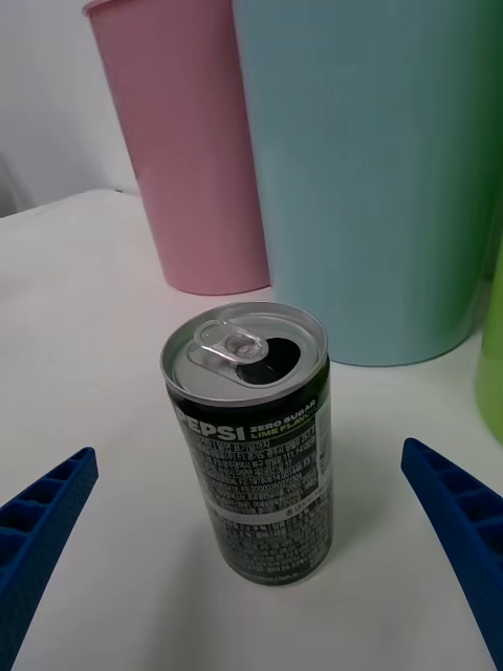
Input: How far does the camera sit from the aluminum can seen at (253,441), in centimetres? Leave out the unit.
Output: 11.6
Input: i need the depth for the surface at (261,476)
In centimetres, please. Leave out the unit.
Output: 12.5
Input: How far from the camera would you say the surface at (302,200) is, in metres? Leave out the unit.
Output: 0.223
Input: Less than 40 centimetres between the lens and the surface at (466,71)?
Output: yes
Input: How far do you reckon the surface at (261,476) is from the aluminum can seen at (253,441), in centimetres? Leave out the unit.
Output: 1.6
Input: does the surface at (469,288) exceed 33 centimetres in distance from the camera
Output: no
